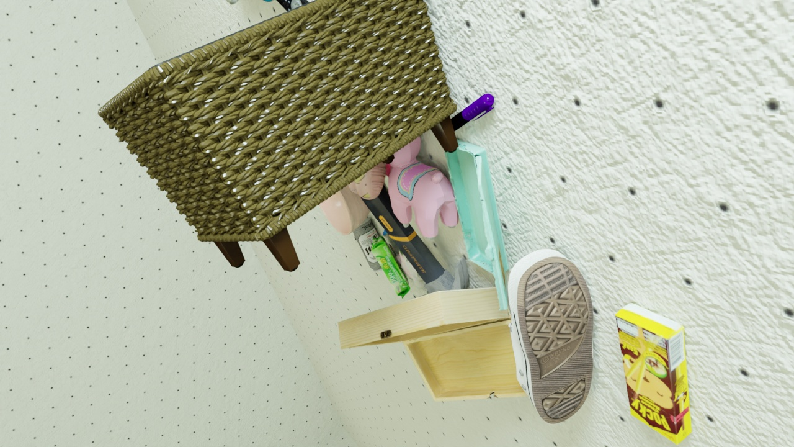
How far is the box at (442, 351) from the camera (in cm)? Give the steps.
Opposite edges: (340, 346), (511, 334)
True size across the line of sight ≈ 25.8 cm
Size in pixels = sqrt((511 - 340)^2 + (346 - 334)^2) = 171 px
Focal length ≈ 570 px
Depth = focal length * true size / size in pixels = 570 * 25.8 / 171 = 86.0 cm
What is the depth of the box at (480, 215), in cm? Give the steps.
Opposite edges: (465, 142), (500, 308)
True size across the line of sight ≈ 21.0 cm
Size in pixels = sqrt((500 - 465)^2 + (308 - 142)^2) = 170 px
Depth = focal length * true size / size in pixels = 570 * 21.0 / 170 = 70.4 cm
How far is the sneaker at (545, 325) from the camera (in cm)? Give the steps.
Opposite edges: (546, 249), (559, 422)
True size across the line of sight ≈ 20.9 cm
Size in pixels = sqrt((559 - 546)^2 + (422 - 249)^2) = 173 px
Depth = focal length * true size / size in pixels = 570 * 20.9 / 173 = 68.9 cm
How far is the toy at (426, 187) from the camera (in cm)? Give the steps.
Opposite edges: (401, 148), (453, 227)
True size across the line of sight ≈ 13.1 cm
Size in pixels = sqrt((453 - 401)^2 + (227 - 148)^2) = 95 px
Depth = focal length * true size / size in pixels = 570 * 13.1 / 95 = 78.6 cm
